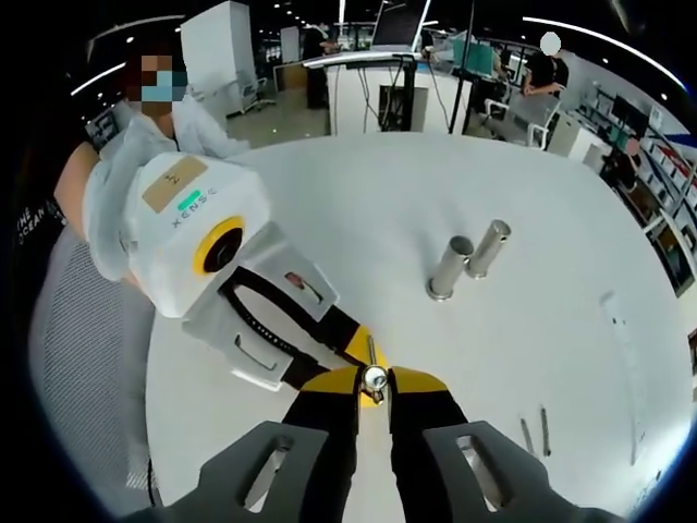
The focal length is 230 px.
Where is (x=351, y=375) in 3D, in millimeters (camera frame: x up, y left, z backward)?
(-52, 5, -101)

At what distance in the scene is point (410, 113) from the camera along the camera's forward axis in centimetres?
64.4

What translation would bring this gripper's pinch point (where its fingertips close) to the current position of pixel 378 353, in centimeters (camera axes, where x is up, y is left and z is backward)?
(0.6, -0.6, -1.5)

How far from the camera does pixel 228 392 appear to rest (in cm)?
14.8

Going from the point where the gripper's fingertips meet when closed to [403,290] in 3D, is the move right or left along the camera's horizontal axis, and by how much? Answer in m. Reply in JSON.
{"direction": "right", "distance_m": 0.033}

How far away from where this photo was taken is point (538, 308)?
0.623 ft

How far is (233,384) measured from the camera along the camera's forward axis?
6.01 inches

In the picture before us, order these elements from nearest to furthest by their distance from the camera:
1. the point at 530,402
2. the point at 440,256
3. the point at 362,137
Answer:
the point at 530,402
the point at 440,256
the point at 362,137

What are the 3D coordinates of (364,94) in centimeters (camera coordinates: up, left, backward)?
(133.3, -1.3, -143.4)

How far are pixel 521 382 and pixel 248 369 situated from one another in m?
0.21

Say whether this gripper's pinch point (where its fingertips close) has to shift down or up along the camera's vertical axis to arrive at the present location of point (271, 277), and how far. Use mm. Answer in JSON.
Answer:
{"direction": "up", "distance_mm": 55}

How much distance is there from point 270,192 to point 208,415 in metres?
0.29

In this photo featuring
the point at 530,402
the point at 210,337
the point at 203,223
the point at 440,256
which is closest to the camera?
the point at 203,223

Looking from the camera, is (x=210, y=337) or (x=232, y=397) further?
(x=232, y=397)

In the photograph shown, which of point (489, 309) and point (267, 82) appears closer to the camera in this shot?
point (489, 309)

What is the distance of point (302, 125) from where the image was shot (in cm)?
233.5

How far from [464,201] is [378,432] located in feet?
0.94

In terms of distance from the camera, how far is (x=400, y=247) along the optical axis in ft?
0.78

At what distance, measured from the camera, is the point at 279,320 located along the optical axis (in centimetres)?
18.9

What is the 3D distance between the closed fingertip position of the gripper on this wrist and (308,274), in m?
0.07

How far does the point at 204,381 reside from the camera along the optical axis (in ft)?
0.49

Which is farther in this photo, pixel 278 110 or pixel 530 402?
pixel 278 110

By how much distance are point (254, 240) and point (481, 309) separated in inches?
7.69

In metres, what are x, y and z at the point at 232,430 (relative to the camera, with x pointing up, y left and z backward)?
(-0.132, 0.105, -0.128)

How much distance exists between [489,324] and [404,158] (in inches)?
11.37

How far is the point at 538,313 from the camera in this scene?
0.19 m

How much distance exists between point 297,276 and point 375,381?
0.07 m
